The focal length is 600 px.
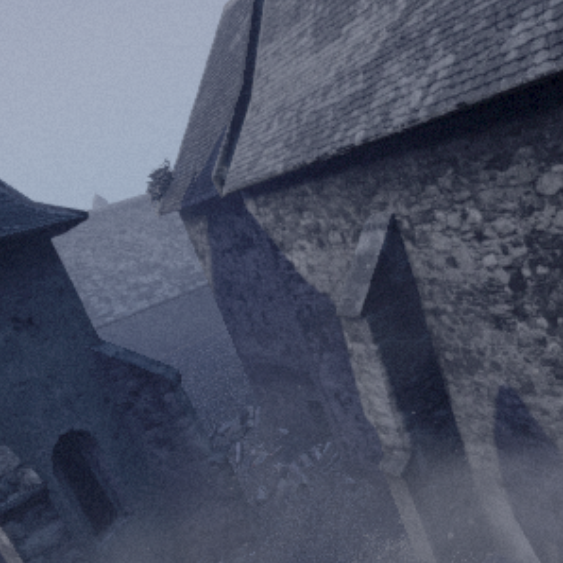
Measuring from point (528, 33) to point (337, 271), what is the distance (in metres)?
5.59

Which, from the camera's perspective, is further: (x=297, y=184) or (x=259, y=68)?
(x=259, y=68)

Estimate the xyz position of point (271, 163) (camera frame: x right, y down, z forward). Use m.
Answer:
(-0.06, -1.87, 10.50)

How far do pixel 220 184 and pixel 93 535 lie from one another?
6.70m

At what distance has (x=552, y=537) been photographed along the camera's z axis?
781cm

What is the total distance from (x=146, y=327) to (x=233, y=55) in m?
23.2

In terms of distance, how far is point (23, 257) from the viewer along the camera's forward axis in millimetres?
11045

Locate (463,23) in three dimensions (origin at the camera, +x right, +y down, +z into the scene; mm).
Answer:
(1978, -2704, 6525)

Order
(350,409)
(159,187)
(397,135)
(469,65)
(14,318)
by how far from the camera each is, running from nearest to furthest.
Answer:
(469,65)
(397,135)
(14,318)
(350,409)
(159,187)

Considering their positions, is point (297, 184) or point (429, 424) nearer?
point (429, 424)

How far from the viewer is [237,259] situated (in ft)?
52.7

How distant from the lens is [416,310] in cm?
867

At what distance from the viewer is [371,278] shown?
27.3 ft

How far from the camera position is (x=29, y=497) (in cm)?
847

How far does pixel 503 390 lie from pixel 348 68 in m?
4.98

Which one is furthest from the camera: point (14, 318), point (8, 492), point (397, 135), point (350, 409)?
point (350, 409)

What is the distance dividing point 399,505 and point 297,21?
8.35m

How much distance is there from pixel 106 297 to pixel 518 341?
32.8 meters

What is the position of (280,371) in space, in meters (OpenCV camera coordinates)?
(0.08, 2.50, 16.57)

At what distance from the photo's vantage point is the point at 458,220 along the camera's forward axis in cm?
737

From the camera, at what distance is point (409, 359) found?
8.61 metres

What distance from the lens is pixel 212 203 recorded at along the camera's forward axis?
1599 cm

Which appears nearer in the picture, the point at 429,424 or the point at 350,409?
the point at 429,424
